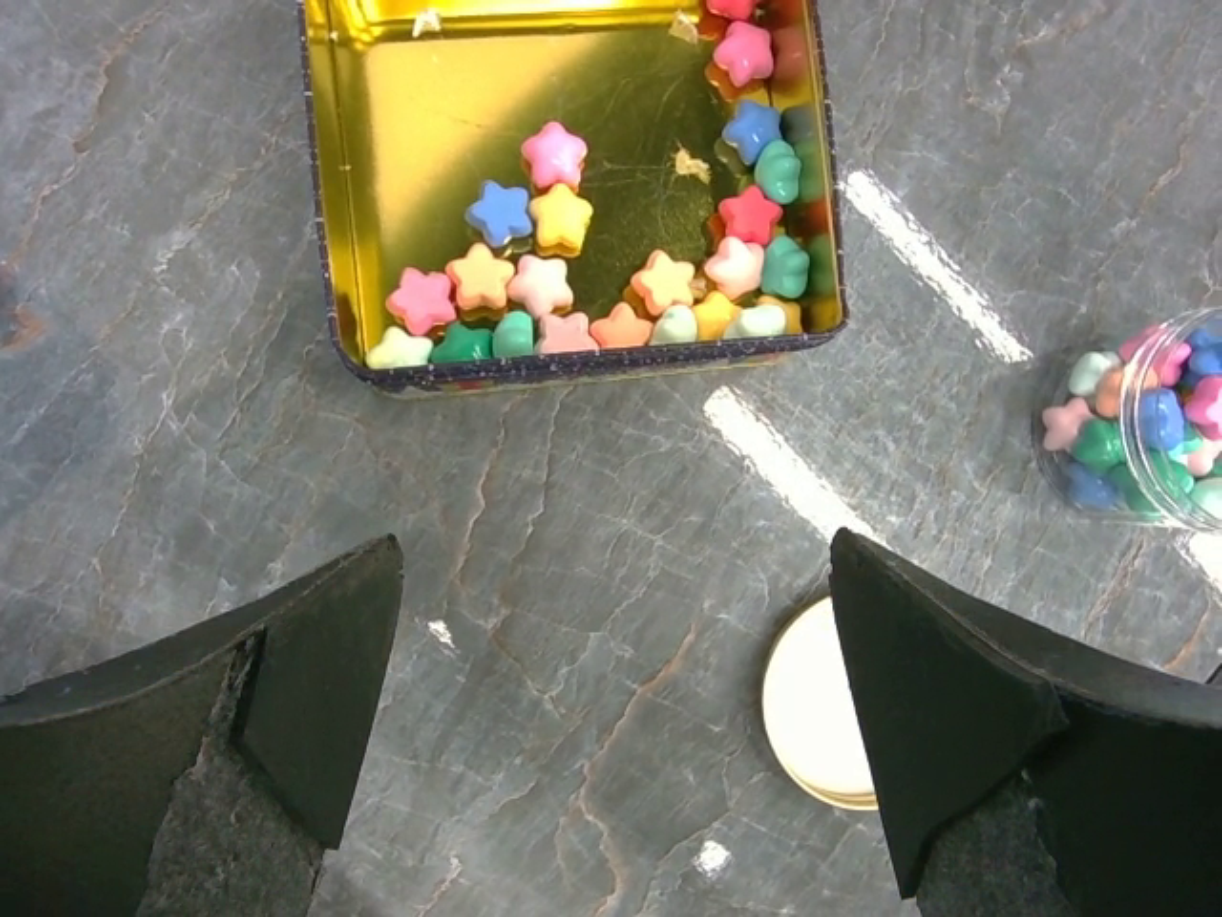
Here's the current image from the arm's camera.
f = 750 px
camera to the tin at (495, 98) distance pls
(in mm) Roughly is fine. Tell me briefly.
Depth: 287 millimetres.
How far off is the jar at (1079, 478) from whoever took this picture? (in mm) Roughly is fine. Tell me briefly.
303 millimetres from the camera.
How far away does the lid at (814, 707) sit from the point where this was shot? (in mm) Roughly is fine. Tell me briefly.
295 millimetres.
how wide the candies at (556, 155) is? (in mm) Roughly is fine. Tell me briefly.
Close to 23 millimetres.
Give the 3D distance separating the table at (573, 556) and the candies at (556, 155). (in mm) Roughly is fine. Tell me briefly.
~151 millimetres
